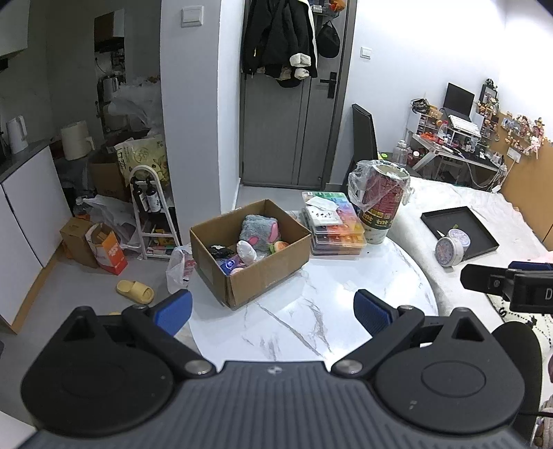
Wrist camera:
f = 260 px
Q: with the black tray near (442, 220) as reference, is the cardboard box near (237, 289) up or down in the image
A: down
Q: Can you tell me if the cardboard box near (237, 289) is narrow enough for a gripper that opens to 14 cm? Yes or no?
A: no
Q: To bring the black tray near (442, 220) to the cardboard box near (237, 289), should the robot move it toward the left or the right side of the image?
A: left
Q: Horizontally, relative to the black tray near (442, 220), is the white bag near (181, 265) left or right in the picture?
A: left
Q: Is the cardboard box near (237, 289) at a smaller or larger distance from the camera than the black tray near (442, 220)? Say closer or farther.
A: closer
Q: camera-relative depth of the white bag near (181, 265) versus the cardboard box near (237, 289): closer or farther?
A: farther
